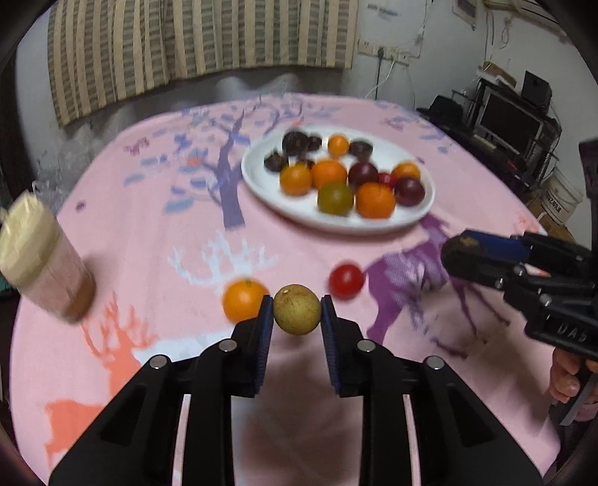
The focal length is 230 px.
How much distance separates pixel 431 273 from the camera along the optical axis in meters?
0.206

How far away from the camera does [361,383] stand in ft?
0.216

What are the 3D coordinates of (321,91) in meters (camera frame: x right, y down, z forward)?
(0.128, -0.767, 0.946)

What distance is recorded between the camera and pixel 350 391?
2.64 inches

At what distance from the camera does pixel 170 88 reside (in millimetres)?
725

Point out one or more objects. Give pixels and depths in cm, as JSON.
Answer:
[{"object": "tan round fruit", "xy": [297, 309], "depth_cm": 10.9}, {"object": "worktop", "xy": [149, 231], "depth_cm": 22.7}]

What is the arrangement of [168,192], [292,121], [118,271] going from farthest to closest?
[292,121] > [168,192] > [118,271]

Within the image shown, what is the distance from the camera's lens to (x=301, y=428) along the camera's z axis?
0.119m

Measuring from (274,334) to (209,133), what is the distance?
15.81 inches

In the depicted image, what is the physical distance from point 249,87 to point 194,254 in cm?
97.7

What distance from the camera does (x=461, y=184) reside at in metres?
0.322

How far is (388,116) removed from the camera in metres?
0.544

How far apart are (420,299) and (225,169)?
0.968ft

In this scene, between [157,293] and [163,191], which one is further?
[163,191]

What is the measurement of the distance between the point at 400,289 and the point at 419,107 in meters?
1.408

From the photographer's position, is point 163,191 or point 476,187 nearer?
point 163,191

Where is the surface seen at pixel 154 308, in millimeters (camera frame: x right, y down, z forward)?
(-124, 55, 170)

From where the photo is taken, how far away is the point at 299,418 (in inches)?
4.89
